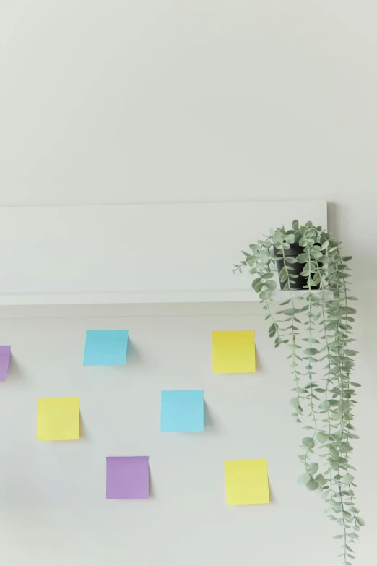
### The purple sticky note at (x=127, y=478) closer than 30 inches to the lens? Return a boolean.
false

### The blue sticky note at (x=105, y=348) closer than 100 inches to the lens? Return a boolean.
true

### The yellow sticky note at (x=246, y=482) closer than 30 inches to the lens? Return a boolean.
false

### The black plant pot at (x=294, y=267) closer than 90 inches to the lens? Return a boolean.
true

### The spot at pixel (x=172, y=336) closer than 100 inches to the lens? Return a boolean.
true

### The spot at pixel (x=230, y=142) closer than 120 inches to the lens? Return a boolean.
true

